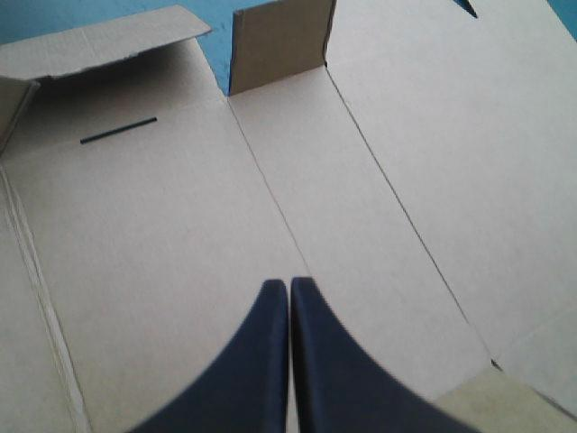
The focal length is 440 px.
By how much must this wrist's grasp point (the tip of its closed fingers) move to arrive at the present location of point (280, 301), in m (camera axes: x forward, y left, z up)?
(-0.019, 0.003, 0.007)

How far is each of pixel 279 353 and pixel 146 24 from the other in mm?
361

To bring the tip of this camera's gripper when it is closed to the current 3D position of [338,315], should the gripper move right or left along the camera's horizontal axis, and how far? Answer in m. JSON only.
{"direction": "right", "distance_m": 0.038}

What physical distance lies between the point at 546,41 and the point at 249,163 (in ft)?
1.148

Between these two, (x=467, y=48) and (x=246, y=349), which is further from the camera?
(x=467, y=48)

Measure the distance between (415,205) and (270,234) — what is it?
12.7 centimetres

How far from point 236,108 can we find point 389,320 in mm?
213

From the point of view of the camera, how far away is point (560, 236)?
0.391 metres

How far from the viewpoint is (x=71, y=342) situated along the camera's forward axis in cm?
30.0

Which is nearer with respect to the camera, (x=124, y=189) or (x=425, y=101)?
(x=124, y=189)

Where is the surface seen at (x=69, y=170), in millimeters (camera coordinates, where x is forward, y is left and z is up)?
(340, 163, 18)

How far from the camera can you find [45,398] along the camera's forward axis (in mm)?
287

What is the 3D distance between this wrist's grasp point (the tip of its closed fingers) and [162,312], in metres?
0.221

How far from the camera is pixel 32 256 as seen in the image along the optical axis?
1.032 feet

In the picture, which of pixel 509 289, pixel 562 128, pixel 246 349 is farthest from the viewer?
pixel 562 128

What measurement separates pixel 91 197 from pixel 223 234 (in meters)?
0.101

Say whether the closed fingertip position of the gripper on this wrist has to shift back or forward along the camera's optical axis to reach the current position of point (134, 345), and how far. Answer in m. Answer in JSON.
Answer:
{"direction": "forward", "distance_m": 0.186}

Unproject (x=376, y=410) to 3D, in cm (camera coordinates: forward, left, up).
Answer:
(6.2, -1.3, -3.0)

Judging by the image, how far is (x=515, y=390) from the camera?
33.7cm

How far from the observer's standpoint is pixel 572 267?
383 mm

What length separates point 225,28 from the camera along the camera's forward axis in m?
0.410

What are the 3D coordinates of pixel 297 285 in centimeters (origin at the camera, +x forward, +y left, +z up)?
(11.1, -0.3, -2.3)

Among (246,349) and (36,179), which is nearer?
(246,349)

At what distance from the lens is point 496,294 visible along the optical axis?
0.362 metres

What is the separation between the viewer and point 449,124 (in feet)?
1.357

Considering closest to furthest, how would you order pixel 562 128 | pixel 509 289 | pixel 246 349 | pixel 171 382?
1. pixel 246 349
2. pixel 171 382
3. pixel 509 289
4. pixel 562 128

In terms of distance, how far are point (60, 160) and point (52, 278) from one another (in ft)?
0.294
